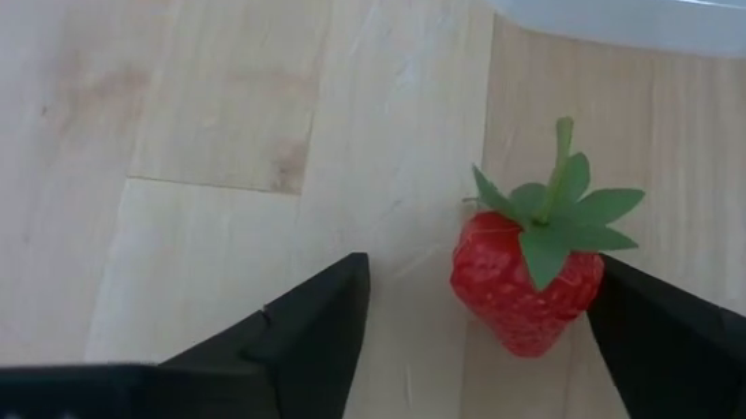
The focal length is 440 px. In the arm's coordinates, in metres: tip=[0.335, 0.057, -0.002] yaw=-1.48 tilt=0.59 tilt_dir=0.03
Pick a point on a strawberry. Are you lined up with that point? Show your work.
Strawberry: pixel (532, 270)
Going straight down, the gripper lands at: (479, 277)
Offset right in the picture ≈ 0.006 m
Offset up in the picture ≈ -0.001 m
Picture right, in the arm's axes = (cos(yaw), sin(yaw)) = (cos(-1.48), sin(-1.48)) = (0.091, -0.996)
Picture up, in the arm's axes = (-sin(yaw), cos(yaw)) = (0.996, 0.091)
Move = offset right × picture right + offset up × picture up = 0.006 × (0.091, -0.996) + (-0.001) × (0.996, 0.091) = (0.000, -0.006) m
Target = tip + move = (0.335, 0.057) + (0.000, -0.006) = (0.335, 0.051) m
Distance to move = √(0.000² + (-0.006)²) = 0.006 m
Lined up (within 0.02 m)? 0.006 < 0.02, so yes
